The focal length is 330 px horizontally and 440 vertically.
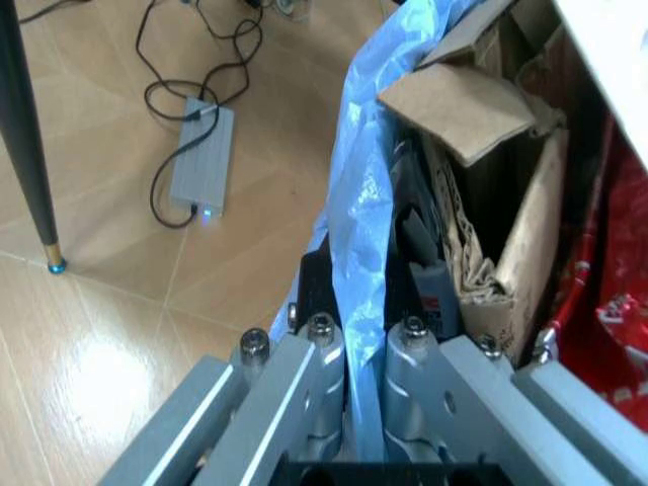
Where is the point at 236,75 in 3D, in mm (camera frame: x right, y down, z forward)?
(-264, -403, 1031)

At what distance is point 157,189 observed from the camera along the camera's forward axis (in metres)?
0.832

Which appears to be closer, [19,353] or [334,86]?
[19,353]

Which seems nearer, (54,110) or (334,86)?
(54,110)

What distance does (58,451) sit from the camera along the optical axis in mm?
619

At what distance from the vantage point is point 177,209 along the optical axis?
0.836m

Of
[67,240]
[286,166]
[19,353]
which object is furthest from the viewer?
[286,166]

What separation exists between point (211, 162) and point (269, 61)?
401mm

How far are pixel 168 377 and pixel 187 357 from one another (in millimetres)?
49

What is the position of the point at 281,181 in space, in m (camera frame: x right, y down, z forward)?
(-0.113, -0.142, 0.976)

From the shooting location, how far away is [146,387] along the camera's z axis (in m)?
0.702

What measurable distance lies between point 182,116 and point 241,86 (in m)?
0.206

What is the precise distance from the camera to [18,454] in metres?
0.598

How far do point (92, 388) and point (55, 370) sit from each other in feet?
0.244

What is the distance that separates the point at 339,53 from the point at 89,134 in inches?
33.41

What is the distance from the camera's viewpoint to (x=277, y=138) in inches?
40.09

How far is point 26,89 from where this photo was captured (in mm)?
400

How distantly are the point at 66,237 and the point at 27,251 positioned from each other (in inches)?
2.70

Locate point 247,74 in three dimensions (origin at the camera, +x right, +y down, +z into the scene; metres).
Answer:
(-0.232, -0.412, 1.047)

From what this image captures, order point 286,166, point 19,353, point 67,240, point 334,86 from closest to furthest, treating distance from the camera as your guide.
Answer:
point 19,353 < point 67,240 < point 286,166 < point 334,86

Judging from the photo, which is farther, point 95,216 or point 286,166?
point 286,166

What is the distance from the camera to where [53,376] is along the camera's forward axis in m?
0.649

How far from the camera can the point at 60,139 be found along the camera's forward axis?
784 mm
